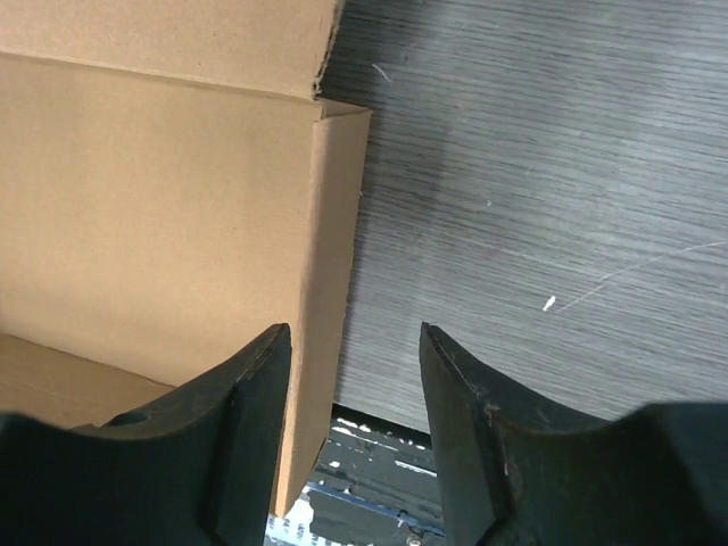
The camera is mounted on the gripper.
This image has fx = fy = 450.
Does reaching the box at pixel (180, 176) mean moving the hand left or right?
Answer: left
